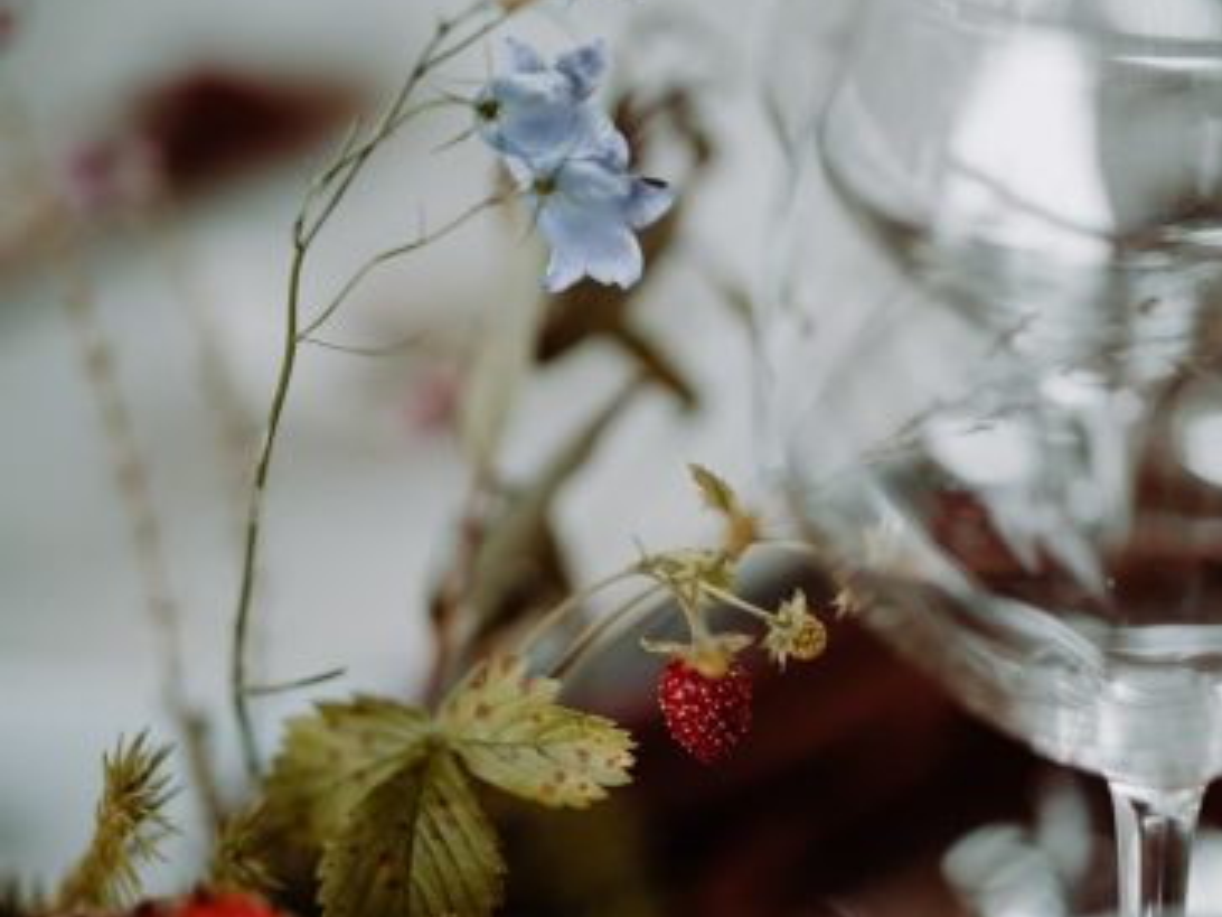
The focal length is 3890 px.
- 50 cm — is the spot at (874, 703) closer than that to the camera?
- no
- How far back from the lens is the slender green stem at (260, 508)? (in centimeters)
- ~53.3 cm
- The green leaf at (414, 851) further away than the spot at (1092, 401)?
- no
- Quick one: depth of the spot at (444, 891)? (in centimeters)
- ~50.0 cm
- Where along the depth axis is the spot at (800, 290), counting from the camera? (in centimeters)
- ~56.9 cm
